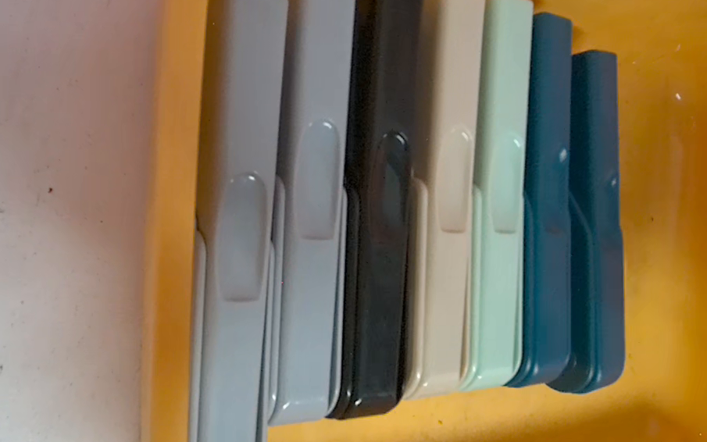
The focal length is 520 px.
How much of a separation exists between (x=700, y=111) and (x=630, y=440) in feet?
0.605

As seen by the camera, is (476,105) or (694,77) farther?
(694,77)

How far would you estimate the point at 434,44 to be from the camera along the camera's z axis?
0.634 feet

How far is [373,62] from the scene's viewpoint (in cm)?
17.7

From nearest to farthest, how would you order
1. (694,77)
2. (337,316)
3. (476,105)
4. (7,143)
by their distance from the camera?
(7,143), (337,316), (476,105), (694,77)

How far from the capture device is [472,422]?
0.835 feet

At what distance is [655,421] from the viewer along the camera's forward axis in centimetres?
34.4

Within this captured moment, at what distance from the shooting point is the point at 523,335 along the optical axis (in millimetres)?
222

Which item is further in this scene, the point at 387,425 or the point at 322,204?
the point at 387,425

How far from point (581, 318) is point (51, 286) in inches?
8.25

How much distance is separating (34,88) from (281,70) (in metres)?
0.074

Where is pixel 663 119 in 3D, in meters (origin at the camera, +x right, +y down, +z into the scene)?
(0.173, -0.052, 0.343)

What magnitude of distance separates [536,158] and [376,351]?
0.327 ft

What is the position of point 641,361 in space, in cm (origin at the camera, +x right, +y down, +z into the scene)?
(16.4, 7.9, 33.8)

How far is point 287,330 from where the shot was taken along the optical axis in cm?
16.0

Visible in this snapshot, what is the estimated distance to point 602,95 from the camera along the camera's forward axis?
0.819ft

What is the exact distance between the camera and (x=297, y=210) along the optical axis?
16.0cm

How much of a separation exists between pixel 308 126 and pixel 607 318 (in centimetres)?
16.2

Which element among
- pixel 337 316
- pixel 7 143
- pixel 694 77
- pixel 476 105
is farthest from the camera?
pixel 694 77

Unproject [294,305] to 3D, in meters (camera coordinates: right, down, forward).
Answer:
(-0.019, 0.025, 0.161)

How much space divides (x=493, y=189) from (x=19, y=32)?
16.6cm

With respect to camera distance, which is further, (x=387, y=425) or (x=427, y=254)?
(x=387, y=425)

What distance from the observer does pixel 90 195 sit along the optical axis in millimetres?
153
